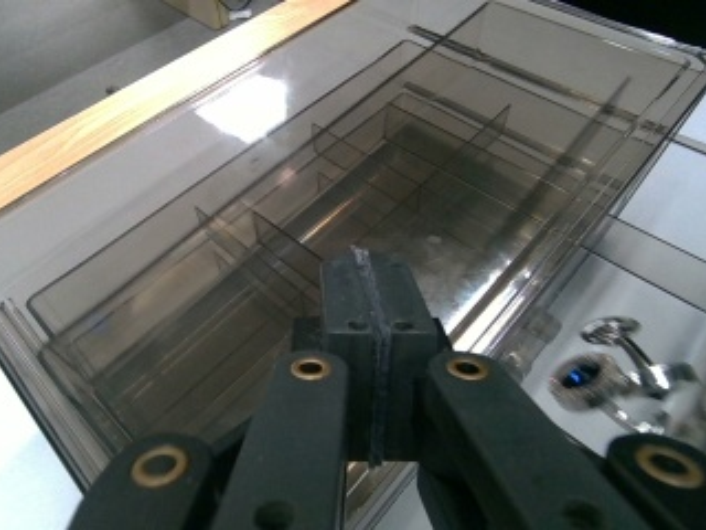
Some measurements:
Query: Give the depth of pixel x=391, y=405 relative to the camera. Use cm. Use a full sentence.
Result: From where the picture was taken, pixel x=391, y=405 is about 8.4 cm away.
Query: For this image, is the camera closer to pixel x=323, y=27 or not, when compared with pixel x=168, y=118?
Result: no
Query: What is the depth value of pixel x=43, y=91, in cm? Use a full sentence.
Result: Measured from the camera, pixel x=43, y=91 is 129.8 cm away.
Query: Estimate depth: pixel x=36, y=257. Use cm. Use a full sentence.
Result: The z-distance from the camera to pixel x=36, y=257 is 24.6 cm.
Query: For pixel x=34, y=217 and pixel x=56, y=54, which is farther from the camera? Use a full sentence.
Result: For pixel x=34, y=217 versus pixel x=56, y=54, the deeper object is pixel x=56, y=54.
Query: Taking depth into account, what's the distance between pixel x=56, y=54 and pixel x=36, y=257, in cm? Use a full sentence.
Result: Pixel x=56, y=54 and pixel x=36, y=257 are 151.9 cm apart.
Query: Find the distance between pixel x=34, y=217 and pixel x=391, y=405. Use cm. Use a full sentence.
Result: Pixel x=391, y=405 lies at a distance from pixel x=34, y=217 of about 26.6 cm.
